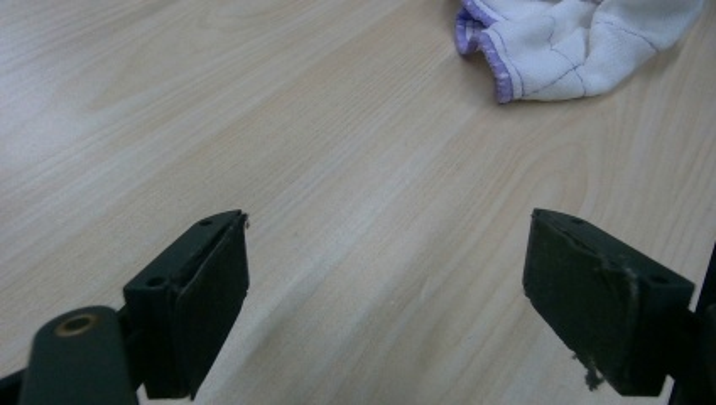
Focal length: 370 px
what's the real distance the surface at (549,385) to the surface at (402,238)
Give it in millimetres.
66 mm.

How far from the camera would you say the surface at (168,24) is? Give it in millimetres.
199 mm.

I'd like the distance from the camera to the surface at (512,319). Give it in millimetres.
124 mm.

